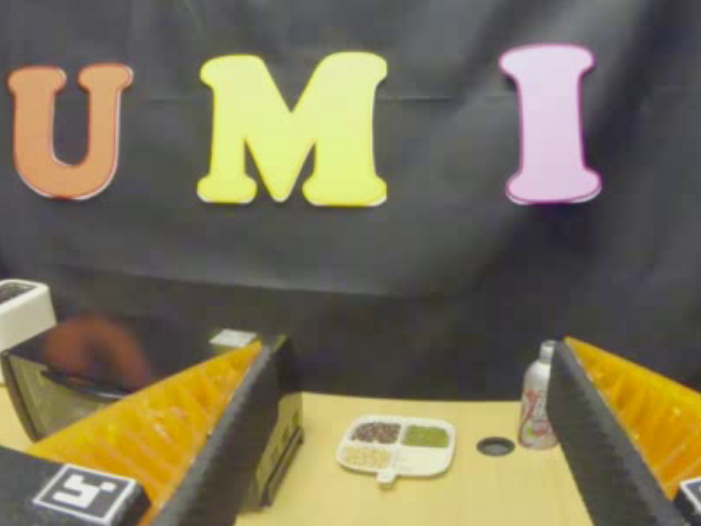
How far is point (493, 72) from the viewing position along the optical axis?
84.5 cm

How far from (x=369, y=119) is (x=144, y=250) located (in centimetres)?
50.9

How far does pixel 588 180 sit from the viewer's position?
84.3 cm

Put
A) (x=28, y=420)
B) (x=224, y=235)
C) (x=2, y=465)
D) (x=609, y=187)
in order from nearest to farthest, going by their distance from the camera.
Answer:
(x=2, y=465)
(x=28, y=420)
(x=609, y=187)
(x=224, y=235)

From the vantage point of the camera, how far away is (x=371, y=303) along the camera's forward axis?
97.2 cm

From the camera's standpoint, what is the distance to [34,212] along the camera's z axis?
0.971 m

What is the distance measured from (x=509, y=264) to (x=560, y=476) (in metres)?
0.411

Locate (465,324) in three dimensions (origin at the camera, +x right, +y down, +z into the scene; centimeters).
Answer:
(19.4, 12.4, 94.6)

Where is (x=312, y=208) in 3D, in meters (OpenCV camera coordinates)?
(-0.066, -0.104, 0.960)

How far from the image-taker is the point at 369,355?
0.996 m

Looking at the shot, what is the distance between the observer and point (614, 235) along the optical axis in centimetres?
85.8

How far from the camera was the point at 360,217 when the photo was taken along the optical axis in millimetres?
944

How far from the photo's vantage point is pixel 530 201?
87.3cm

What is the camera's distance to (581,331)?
2.982 feet

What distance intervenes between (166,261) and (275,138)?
0.338m

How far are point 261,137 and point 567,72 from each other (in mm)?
543

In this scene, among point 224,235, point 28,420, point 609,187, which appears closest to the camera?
point 28,420

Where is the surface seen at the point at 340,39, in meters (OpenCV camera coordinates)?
(-0.023, -0.434, 0.893)

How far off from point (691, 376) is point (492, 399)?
377 mm

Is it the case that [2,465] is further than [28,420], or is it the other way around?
[28,420]

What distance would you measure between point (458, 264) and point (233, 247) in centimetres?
40.1

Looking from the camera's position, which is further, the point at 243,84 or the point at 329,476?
the point at 243,84

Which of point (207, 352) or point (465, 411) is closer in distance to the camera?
point (207, 352)
